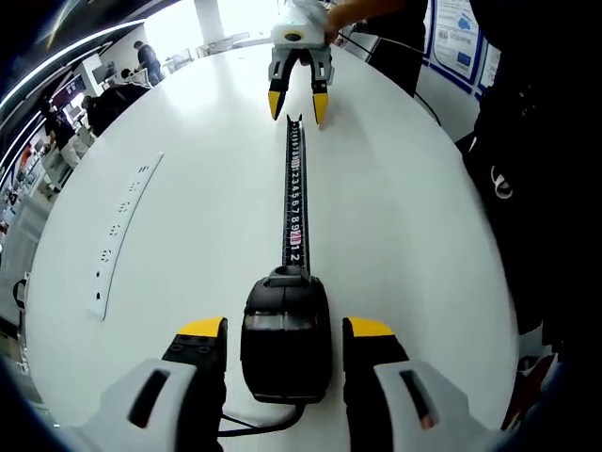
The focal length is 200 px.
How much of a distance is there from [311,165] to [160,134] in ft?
1.182

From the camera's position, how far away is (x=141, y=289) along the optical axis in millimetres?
164

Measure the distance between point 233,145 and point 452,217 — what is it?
1.083ft

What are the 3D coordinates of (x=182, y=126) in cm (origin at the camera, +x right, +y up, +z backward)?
(-23.6, 21.4, -33.3)

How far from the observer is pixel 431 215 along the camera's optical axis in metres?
0.199

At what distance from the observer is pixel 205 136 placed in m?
0.299

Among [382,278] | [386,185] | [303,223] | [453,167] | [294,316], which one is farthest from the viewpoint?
[453,167]

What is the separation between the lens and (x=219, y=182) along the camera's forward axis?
9.25 inches

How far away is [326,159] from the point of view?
0.248 m

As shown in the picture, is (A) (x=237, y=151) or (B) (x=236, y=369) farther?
(A) (x=237, y=151)

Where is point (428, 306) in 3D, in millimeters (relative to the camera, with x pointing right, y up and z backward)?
(131, -77, -147)

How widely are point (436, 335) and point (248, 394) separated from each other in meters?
0.180

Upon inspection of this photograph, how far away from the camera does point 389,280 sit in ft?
0.540

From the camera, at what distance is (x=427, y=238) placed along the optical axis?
183mm

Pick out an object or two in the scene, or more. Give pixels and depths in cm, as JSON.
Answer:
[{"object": "tape measure", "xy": [287, 333], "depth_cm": 7.3}]

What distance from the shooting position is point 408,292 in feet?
0.515

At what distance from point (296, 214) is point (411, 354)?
0.590 ft

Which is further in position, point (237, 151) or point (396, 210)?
point (237, 151)
